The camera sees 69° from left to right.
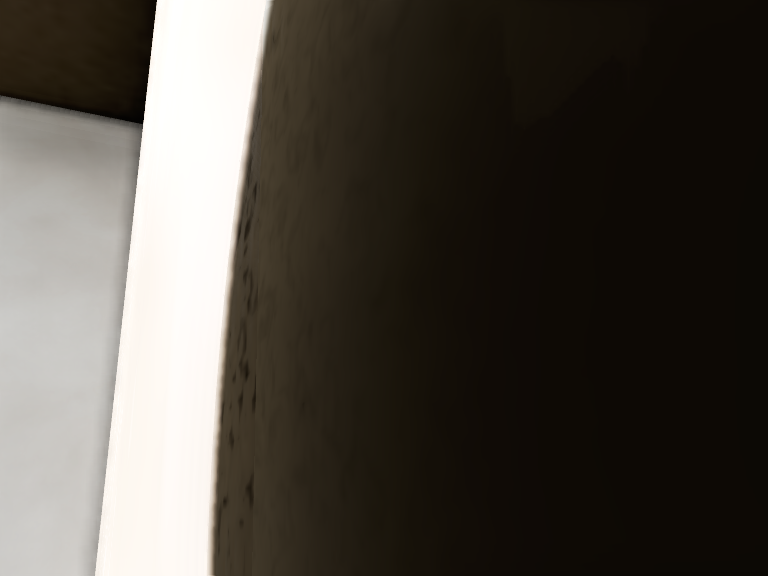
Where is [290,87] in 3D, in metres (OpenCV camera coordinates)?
(-0.074, -0.159, 0.444)

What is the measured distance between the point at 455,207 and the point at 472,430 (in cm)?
7.7

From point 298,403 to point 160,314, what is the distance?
303 millimetres

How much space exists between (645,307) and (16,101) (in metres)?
2.039

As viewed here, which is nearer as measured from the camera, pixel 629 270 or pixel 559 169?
pixel 629 270

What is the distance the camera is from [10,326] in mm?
1489

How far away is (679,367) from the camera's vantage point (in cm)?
11.4

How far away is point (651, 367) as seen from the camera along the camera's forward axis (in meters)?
0.119

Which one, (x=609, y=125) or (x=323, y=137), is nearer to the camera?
(x=609, y=125)

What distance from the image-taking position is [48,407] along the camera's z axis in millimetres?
1464

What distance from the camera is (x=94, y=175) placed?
171.9cm

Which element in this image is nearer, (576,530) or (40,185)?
(576,530)

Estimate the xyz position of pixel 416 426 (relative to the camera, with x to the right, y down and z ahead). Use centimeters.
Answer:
(1.2, 5.2, 20.9)

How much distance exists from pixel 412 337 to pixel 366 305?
5.0cm

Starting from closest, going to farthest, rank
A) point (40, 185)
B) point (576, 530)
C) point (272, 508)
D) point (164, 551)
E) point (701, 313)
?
point (164, 551) < point (701, 313) < point (576, 530) < point (272, 508) < point (40, 185)

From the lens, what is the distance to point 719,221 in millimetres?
109

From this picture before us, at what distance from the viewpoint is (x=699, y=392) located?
0.358ft

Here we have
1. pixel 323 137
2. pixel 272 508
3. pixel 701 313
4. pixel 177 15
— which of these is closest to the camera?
pixel 177 15

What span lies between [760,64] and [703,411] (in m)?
0.066

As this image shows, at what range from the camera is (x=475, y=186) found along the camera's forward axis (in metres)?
0.188

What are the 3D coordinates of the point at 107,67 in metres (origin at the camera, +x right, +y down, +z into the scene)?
(-0.789, -0.629, 1.599)

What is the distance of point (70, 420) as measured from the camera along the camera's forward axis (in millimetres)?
1475

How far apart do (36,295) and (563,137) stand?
1.715 metres
